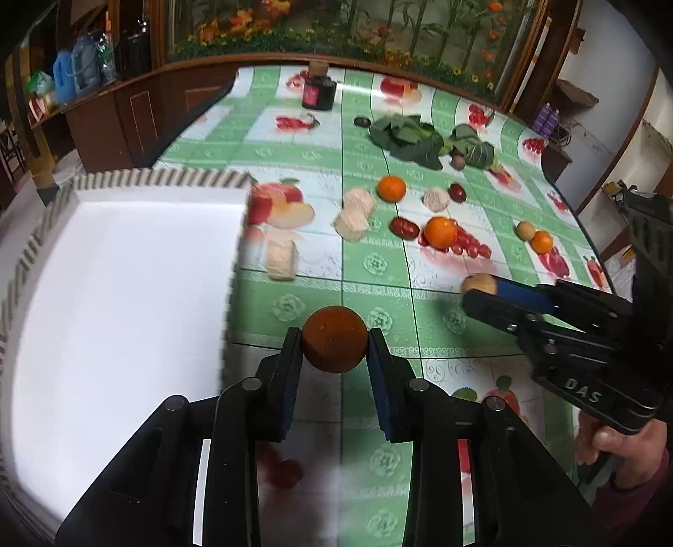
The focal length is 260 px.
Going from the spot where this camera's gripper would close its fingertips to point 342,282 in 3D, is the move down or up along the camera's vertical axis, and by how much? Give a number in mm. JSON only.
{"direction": "up", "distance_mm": 29}

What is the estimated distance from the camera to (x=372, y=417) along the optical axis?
0.482ft

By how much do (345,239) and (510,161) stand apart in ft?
1.692

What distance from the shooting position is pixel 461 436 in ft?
0.205

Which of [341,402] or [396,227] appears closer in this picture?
[341,402]

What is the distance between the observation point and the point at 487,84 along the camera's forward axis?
3.018 feet

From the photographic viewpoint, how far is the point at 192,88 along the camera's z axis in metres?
0.865

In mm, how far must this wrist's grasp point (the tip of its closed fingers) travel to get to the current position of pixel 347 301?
67

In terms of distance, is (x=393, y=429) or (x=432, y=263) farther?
(x=432, y=263)

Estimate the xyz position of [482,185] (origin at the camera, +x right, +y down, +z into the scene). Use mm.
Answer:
(235, -141, 343)

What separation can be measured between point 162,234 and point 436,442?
0.775ft

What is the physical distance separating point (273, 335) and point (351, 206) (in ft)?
0.442

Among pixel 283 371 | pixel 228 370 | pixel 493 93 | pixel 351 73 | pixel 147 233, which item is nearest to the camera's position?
pixel 283 371

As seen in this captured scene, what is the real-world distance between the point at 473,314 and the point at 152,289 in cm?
22.9

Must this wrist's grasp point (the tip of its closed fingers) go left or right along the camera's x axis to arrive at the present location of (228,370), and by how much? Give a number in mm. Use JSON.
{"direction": "left", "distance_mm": 68}

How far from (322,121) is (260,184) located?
197 mm

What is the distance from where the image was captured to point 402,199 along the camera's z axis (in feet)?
0.904

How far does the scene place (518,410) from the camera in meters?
0.156

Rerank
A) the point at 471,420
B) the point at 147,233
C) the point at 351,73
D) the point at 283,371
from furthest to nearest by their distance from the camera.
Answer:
the point at 351,73 > the point at 147,233 > the point at 283,371 > the point at 471,420

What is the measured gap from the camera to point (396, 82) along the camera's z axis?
0.422m

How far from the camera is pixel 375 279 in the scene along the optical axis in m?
0.209

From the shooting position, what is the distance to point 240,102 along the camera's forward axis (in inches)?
15.34

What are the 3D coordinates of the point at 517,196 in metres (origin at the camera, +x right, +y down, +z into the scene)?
(0.325, -0.138, 0.359)

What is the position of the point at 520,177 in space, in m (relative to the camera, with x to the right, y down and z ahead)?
(0.400, -0.209, 0.420)

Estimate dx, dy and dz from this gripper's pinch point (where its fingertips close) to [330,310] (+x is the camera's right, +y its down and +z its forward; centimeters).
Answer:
(-0.1, -1.8, -1.3)

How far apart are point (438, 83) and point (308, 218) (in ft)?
4.110

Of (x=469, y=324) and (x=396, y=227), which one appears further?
(x=396, y=227)
